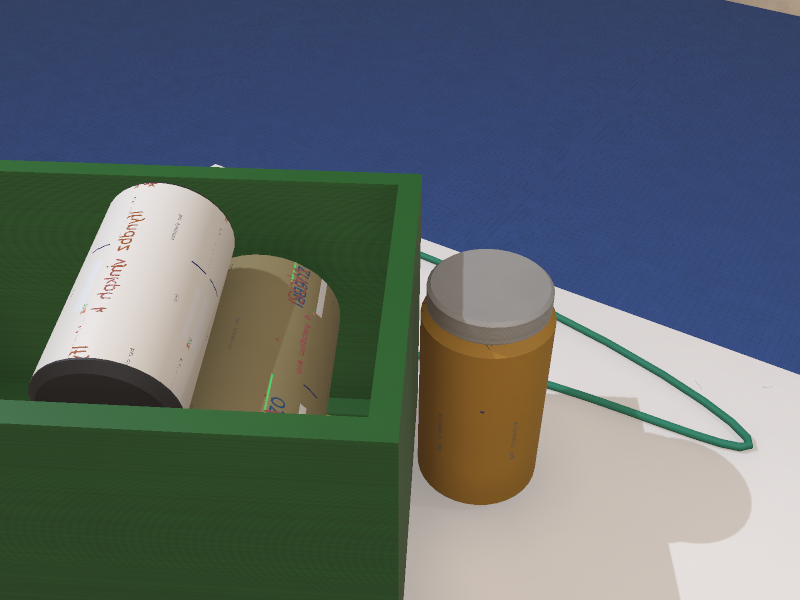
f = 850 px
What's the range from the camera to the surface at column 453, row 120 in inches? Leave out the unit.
100.7
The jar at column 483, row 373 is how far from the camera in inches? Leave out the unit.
17.1
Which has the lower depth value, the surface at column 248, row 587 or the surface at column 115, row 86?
surface at column 248, row 587
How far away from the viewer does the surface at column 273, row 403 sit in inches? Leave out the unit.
15.8
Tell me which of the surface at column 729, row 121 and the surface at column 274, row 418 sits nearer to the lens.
surface at column 274, row 418
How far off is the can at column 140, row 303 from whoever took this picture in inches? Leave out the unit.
14.4
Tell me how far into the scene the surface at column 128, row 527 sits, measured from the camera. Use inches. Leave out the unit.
14.3
